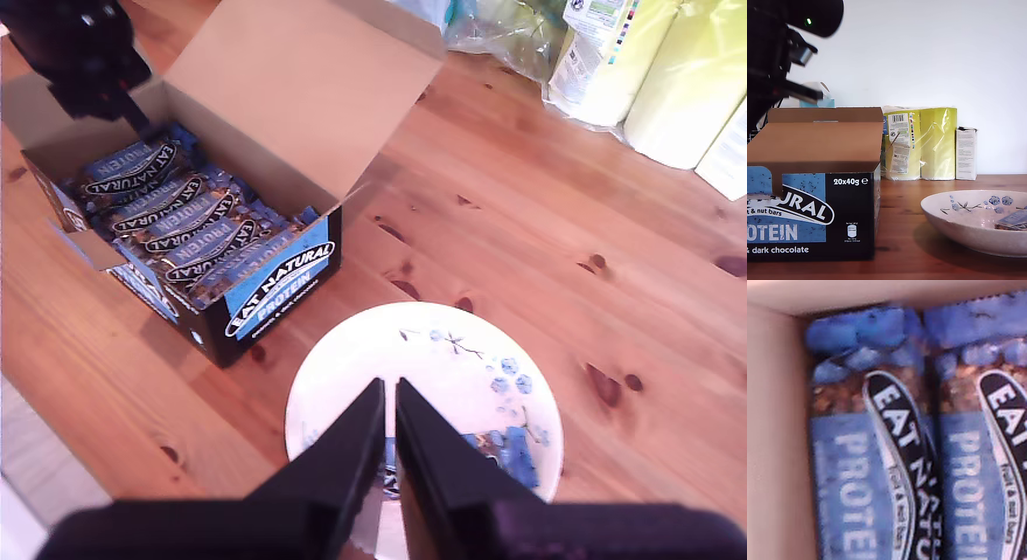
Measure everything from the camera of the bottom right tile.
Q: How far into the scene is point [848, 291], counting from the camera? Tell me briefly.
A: Relative to the camera, point [848, 291] sits at a depth of 199 millimetres.
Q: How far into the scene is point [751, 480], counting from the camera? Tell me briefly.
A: Relative to the camera, point [751, 480] sits at a depth of 191 millimetres.
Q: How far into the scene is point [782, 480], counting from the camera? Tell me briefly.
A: Relative to the camera, point [782, 480] sits at a depth of 209 millimetres.
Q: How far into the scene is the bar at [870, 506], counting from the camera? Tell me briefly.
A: Relative to the camera, the bar at [870, 506] sits at a depth of 223 millimetres.
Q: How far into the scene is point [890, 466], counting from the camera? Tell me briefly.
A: Relative to the camera, point [890, 466] sits at a depth of 221 millimetres.
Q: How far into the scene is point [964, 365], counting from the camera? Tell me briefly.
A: Relative to the camera, point [964, 365] sits at a depth of 236 millimetres.
